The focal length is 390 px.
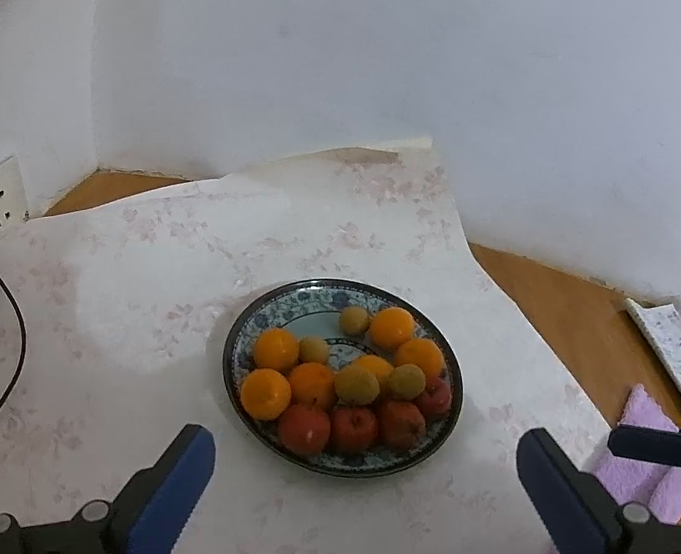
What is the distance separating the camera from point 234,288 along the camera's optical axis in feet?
1.116

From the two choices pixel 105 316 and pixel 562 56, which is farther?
pixel 562 56

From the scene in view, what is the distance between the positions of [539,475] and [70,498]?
0.254 metres

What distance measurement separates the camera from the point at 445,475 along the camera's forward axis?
0.786ft

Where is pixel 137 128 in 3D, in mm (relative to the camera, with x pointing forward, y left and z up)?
(435, 266, 201)

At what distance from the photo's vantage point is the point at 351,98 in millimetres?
394

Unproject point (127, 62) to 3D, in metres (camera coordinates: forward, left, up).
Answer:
(0.376, 0.264, 0.271)

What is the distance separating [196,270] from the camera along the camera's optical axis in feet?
1.132

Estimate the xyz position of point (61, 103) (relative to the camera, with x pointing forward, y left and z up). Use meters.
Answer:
(0.348, 0.339, 0.221)

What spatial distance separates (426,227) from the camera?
464 mm

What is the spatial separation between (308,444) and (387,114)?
34.3 cm

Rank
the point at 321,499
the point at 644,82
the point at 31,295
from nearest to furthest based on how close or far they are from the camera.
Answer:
the point at 321,499 → the point at 31,295 → the point at 644,82

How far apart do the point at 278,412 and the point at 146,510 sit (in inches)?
6.32

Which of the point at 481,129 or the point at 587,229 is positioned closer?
the point at 481,129

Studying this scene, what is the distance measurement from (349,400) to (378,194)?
29.1cm

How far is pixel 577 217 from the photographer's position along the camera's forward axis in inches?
17.33

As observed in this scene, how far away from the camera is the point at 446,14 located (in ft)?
1.049

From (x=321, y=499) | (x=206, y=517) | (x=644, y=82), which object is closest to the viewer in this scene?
(x=206, y=517)

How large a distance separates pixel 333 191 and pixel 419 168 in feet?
0.346

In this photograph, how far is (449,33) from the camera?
0.332 meters

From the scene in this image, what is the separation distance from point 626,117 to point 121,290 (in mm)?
567

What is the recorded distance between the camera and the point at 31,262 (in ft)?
0.896
